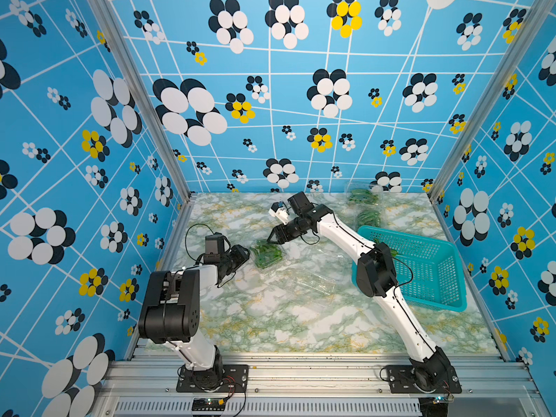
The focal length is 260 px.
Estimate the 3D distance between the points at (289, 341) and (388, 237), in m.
0.509
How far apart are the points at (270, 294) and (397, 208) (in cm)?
68.8
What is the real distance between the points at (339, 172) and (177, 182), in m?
0.745
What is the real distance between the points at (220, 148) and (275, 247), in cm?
47.5
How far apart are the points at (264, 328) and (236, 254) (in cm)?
26.0
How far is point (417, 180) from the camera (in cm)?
120.2
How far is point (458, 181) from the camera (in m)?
1.084
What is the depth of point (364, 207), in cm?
111.7
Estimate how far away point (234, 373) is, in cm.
75.8
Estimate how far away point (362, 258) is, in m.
0.646
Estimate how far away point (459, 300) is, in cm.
80.7
